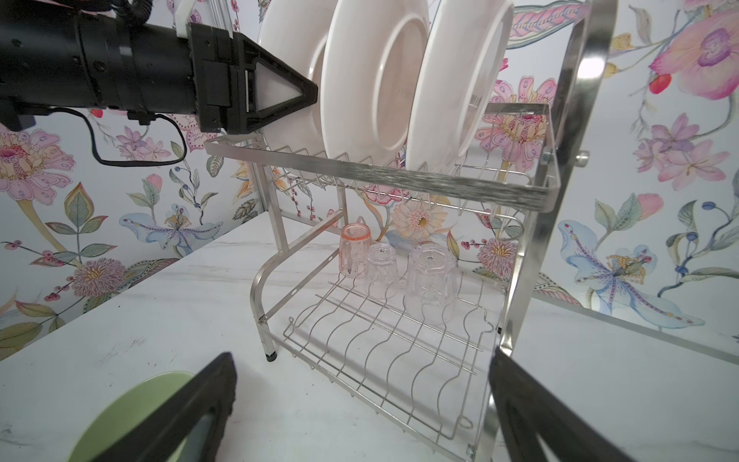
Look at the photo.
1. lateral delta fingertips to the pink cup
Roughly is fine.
left: 5 millimeters
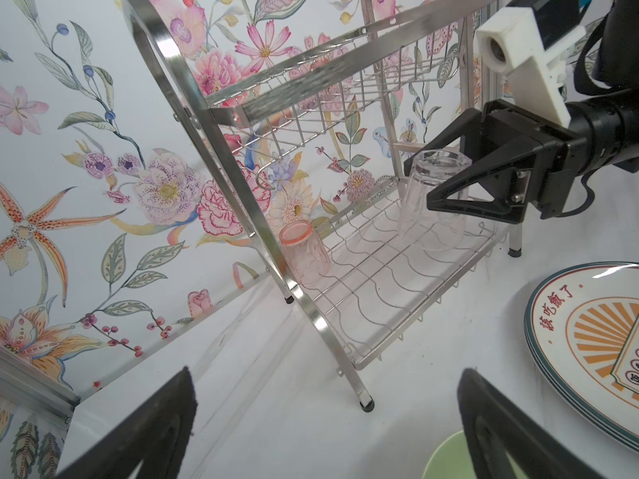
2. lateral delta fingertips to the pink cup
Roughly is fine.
left: 32 millimeters
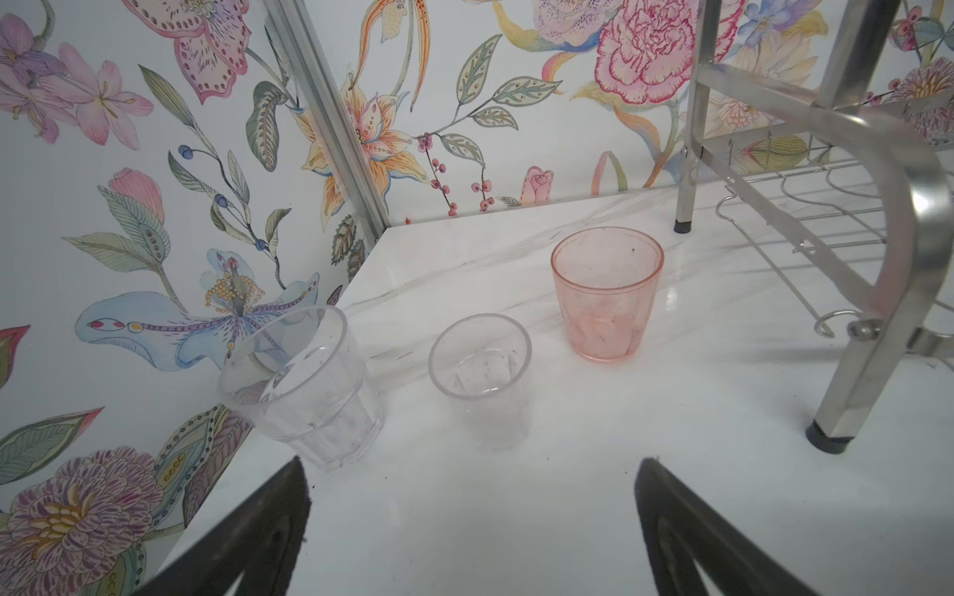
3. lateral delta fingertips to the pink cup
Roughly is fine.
right: 88 millimeters
